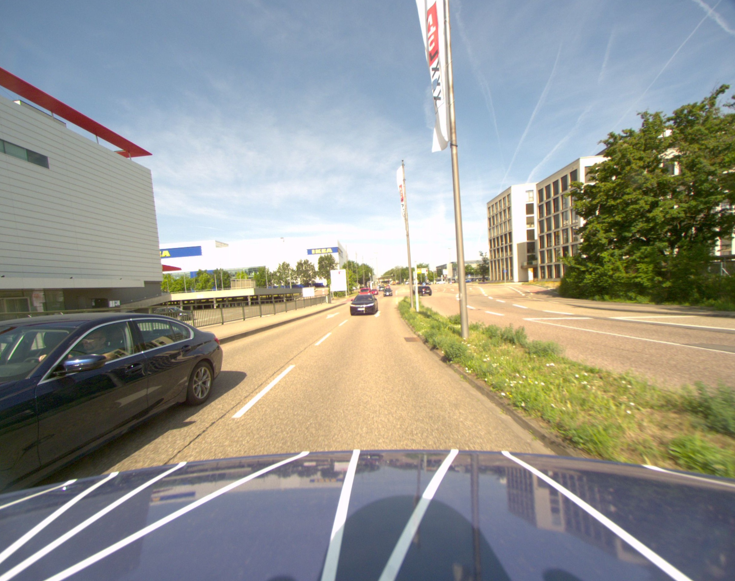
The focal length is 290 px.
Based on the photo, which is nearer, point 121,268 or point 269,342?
point 269,342

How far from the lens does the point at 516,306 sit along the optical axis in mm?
23491

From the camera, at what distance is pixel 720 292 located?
1802 cm

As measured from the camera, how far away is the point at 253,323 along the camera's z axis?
1666cm

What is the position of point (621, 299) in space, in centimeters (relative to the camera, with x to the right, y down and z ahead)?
(1886, 73, 2231)

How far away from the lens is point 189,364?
404cm

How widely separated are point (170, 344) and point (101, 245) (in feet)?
180

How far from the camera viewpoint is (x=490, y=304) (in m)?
26.3

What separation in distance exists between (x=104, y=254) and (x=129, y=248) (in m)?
4.77

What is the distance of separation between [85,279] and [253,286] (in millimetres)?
24770

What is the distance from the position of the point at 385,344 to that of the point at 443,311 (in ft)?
40.3

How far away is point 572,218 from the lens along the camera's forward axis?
5977 centimetres

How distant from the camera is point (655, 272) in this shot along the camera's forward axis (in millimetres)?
20939

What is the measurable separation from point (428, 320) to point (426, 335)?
6018 mm

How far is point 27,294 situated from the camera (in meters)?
33.8

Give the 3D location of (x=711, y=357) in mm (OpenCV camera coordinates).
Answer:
(7092, 1400, 6196)

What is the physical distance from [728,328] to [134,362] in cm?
1596

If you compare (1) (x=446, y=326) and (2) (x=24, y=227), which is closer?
(1) (x=446, y=326)

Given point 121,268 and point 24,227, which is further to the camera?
point 121,268

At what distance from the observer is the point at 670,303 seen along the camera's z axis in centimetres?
1901

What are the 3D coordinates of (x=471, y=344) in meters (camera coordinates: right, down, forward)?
(2.77, 1.47, 7.79)

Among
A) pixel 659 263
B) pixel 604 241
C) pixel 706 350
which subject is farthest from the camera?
pixel 604 241

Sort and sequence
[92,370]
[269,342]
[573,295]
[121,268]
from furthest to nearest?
[121,268], [573,295], [269,342], [92,370]
